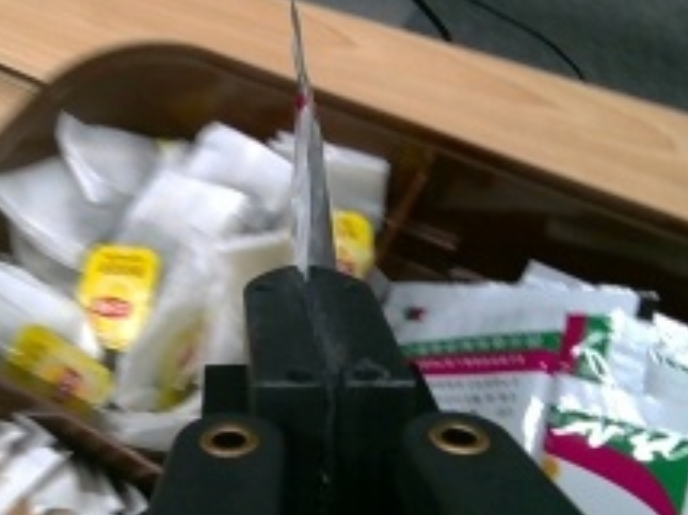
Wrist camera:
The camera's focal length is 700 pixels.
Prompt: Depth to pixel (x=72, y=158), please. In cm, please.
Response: 22.7 centimeters

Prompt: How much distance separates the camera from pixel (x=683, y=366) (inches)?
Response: 8.3 inches

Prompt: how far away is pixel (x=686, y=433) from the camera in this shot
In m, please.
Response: 0.181 meters

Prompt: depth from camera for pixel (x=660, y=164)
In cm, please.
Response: 29.7 centimeters

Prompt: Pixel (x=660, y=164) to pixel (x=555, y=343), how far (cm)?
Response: 13.6 centimeters

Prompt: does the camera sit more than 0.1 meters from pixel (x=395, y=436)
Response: No

